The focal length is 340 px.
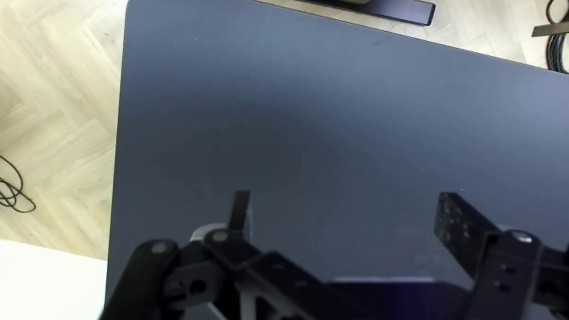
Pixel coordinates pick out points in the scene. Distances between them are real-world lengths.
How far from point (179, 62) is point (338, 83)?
9.60 inches

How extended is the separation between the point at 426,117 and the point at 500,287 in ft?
1.659

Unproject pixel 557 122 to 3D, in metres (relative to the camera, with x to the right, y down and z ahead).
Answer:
(0.439, -0.060, 0.557)

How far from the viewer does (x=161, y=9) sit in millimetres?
496

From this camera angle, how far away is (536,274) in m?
0.091

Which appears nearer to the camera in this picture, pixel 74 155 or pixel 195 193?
pixel 195 193

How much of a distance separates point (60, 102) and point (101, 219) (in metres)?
0.498

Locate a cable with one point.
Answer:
(4,193)

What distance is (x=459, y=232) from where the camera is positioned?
0.139m

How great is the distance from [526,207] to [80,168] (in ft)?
4.777

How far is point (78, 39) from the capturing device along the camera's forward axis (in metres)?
1.227

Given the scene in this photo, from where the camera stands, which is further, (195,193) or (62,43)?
(62,43)

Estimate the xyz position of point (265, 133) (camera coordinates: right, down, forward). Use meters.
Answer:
(-0.031, -0.042, 0.551)

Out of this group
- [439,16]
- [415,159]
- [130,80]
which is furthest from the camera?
[439,16]

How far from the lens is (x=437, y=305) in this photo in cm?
8.7

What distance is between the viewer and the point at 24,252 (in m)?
1.478

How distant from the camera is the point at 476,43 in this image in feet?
4.083

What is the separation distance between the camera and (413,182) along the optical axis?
1.903ft
